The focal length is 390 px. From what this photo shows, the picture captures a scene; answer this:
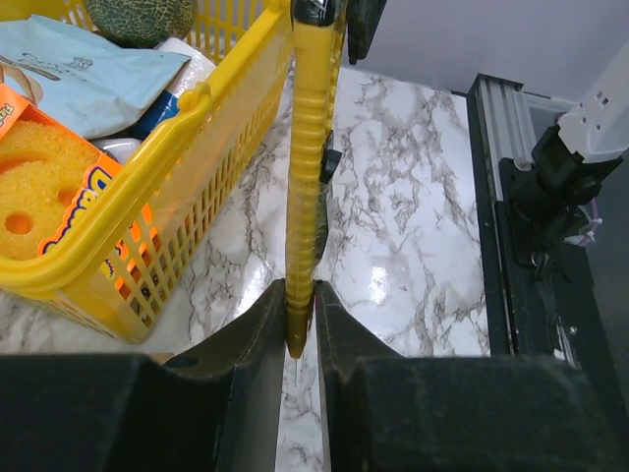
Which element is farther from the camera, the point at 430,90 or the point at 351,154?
the point at 430,90

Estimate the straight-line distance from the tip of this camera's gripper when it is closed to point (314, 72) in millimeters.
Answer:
83

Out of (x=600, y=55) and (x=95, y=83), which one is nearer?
(x=95, y=83)

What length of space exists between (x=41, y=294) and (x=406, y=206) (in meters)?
0.453

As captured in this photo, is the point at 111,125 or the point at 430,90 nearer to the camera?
the point at 111,125

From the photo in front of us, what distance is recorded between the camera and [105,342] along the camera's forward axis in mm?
388

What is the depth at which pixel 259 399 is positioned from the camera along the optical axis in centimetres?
7.9

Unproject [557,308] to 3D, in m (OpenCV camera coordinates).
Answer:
(0.314, 0.088, 0.498)

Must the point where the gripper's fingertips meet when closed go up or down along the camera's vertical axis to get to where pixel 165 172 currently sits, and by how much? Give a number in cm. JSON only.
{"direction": "up", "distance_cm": 6.1}

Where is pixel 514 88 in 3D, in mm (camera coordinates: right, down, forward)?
(385, -298, 743)

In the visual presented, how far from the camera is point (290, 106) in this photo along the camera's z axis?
0.613m

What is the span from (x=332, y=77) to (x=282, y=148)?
47.7 centimetres

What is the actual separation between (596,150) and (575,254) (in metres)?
0.189

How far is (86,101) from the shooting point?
332mm

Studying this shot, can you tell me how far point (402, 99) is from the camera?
2.200 feet

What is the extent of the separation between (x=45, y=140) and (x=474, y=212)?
0.515m

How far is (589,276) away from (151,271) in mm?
562

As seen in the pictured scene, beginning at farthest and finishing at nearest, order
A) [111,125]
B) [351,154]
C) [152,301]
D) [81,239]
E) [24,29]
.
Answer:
1. [351,154]
2. [24,29]
3. [152,301]
4. [111,125]
5. [81,239]

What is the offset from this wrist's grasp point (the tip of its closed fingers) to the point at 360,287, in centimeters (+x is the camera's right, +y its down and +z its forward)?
(5.9, 3.8, 32.0)

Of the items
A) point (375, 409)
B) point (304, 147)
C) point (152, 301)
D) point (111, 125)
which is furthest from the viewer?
point (152, 301)

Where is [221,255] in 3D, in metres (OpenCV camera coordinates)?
(-0.114, 0.017, 0.460)

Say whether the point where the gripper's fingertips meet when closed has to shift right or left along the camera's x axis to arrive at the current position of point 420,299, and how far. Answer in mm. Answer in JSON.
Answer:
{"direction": "right", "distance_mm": 133}

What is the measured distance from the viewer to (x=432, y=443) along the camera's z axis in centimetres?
2.9

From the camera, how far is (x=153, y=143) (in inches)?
8.61

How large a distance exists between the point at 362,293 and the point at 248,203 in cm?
18.8

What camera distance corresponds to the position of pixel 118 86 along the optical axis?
375mm

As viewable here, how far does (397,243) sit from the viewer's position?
1.679 ft
